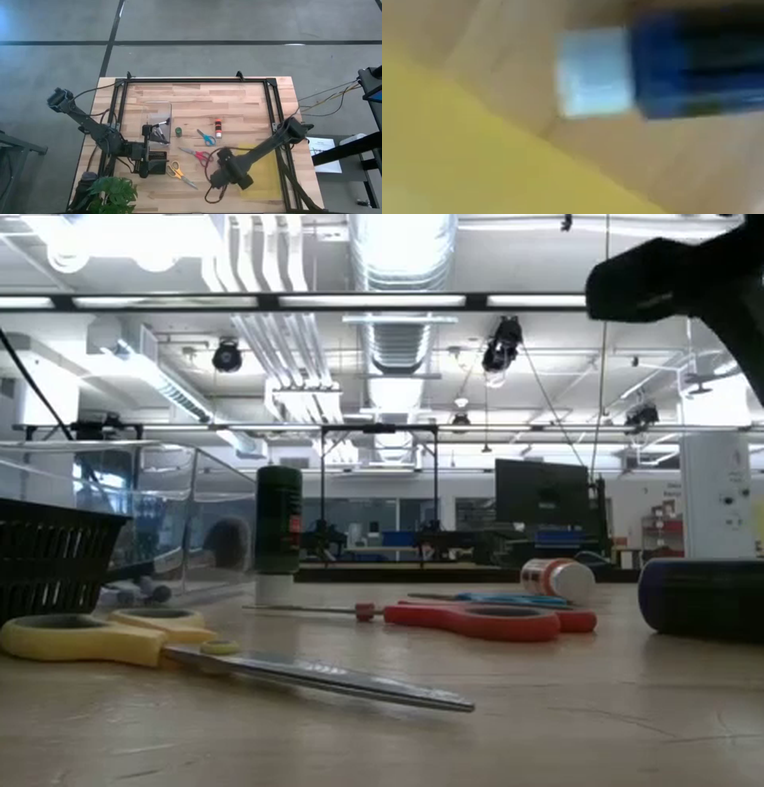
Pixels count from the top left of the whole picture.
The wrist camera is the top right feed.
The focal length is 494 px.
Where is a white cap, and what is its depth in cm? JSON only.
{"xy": [595, 72], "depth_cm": 14.4}
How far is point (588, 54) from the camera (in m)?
0.144
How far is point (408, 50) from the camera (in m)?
0.164
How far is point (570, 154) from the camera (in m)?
0.190
